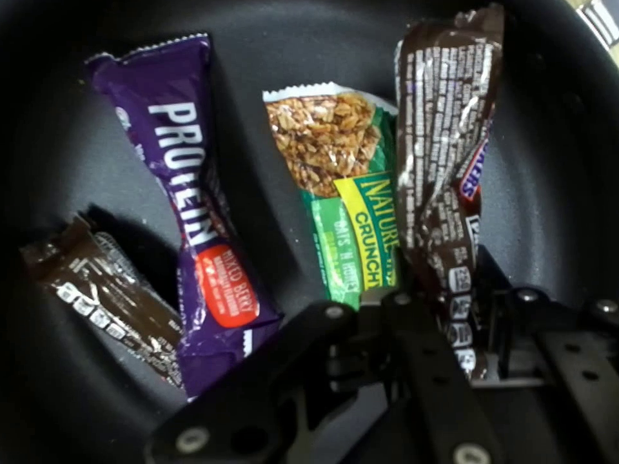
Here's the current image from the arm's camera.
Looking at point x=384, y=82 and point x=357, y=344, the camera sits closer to point x=357, y=344.
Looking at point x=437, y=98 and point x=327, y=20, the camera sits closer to point x=437, y=98.
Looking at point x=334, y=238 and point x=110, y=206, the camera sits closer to point x=334, y=238.
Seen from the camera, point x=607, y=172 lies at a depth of 17 centimetres.
